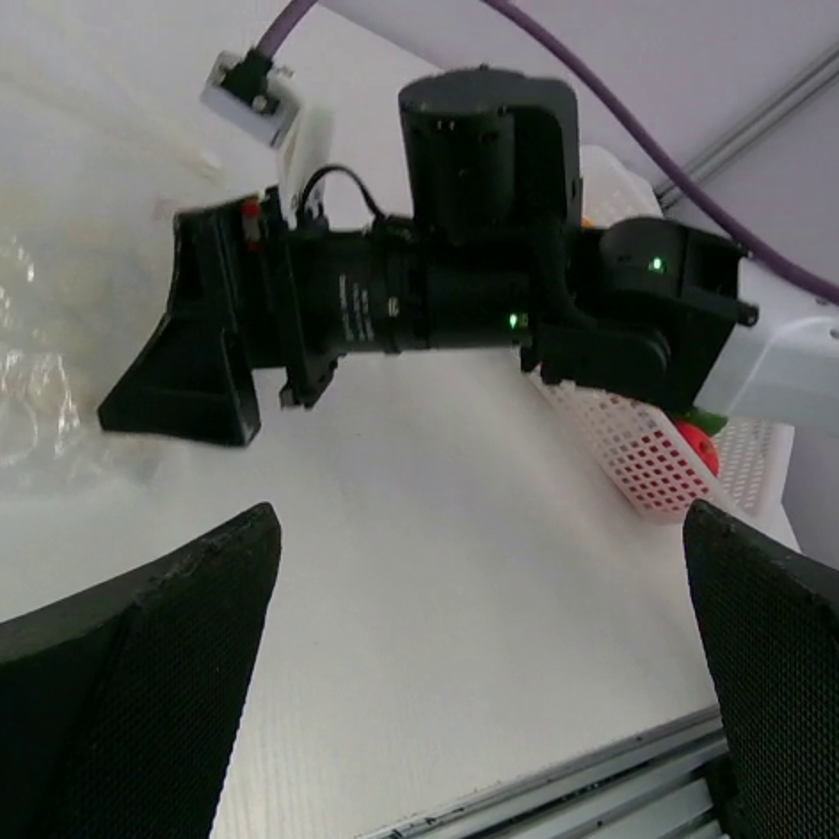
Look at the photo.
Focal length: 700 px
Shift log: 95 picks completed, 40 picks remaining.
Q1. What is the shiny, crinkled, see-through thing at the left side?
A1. Clear plastic bag or sheet

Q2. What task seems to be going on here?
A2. A robot arm handling items on a table

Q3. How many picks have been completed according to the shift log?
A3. 95 picks have been completed.

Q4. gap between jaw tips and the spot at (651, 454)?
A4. 43.9 cm

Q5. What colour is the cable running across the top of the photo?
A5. The cable is purple.

